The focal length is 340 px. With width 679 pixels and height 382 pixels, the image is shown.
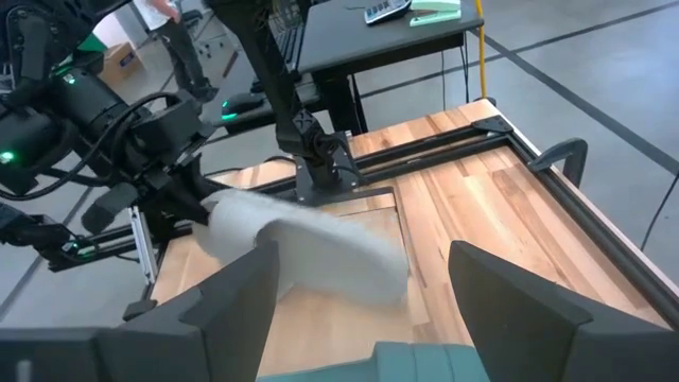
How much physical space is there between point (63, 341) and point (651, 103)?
8.701ft

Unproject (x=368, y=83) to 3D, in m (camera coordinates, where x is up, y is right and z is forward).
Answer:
(0.944, 0.269, 2.928)

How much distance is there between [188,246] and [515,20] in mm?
3621

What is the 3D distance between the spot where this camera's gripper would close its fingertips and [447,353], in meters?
0.178

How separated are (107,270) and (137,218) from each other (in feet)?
6.038

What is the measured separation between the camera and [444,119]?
0.793 m

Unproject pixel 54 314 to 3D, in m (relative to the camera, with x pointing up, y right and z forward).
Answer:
(-0.698, -1.635, 1.965)

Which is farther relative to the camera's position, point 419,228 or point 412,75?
point 412,75

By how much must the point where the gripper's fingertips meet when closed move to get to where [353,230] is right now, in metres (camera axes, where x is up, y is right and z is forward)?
(-0.020, 0.007, 0.250)

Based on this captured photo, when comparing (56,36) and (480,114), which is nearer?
(56,36)

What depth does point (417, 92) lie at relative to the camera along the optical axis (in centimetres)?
258.3

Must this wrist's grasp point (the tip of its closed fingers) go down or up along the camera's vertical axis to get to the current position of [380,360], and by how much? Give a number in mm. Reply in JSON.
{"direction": "down", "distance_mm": 102}

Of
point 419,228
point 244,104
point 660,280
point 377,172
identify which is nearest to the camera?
point 660,280

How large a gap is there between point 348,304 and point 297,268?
2.74 inches

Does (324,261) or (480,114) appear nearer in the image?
(324,261)

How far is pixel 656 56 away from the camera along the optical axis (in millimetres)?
2215

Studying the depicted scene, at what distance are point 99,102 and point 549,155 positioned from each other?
63.9 centimetres

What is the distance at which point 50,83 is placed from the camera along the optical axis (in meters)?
0.308

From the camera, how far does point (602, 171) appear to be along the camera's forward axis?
1663mm

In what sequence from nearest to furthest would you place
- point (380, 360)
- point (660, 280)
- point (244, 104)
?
point (380, 360)
point (660, 280)
point (244, 104)

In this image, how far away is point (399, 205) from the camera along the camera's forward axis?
63.4 cm

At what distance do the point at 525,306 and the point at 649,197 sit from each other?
194.3 cm

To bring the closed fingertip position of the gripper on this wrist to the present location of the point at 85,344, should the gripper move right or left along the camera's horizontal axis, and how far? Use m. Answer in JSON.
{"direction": "left", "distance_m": 0.036}

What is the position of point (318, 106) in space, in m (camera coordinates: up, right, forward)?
(0.243, -0.051, 0.956)

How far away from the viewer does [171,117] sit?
0.329m

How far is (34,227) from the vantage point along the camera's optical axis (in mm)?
707

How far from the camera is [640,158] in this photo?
1658 mm
